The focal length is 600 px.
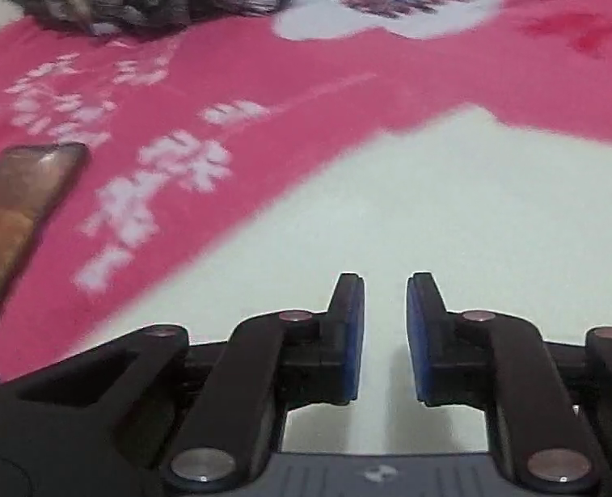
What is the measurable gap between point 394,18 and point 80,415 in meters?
0.462

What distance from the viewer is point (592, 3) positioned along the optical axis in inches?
16.86

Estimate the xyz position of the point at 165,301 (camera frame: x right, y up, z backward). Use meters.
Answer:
(-0.054, -0.021, -0.227)

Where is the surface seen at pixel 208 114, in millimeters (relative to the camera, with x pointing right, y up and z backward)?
(-65, 87, -390)

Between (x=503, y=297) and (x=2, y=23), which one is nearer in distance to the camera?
(x=503, y=297)

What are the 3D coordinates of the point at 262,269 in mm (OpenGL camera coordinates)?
(-17, -8, -231)

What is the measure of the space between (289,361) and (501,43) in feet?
1.249

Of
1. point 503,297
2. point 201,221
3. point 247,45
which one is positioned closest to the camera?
point 503,297

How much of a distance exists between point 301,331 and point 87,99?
41.2 cm

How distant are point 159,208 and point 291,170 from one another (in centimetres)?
7.4

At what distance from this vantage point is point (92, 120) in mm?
419

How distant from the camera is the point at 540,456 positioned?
0.195 ft

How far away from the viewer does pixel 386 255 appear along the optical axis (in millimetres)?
225

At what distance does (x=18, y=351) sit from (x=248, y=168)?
15.9 centimetres

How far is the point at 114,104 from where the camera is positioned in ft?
1.430

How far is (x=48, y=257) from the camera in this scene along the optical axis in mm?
307

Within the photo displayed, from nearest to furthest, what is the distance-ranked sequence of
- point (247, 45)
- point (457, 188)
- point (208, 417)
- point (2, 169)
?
point (208, 417)
point (457, 188)
point (2, 169)
point (247, 45)

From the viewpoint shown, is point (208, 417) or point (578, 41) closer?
point (208, 417)

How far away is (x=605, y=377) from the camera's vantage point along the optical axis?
74 millimetres

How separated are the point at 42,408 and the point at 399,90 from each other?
13.42 inches

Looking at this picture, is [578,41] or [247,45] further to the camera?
[247,45]

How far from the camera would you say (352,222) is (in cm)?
24.1

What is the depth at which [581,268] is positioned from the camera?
199 mm
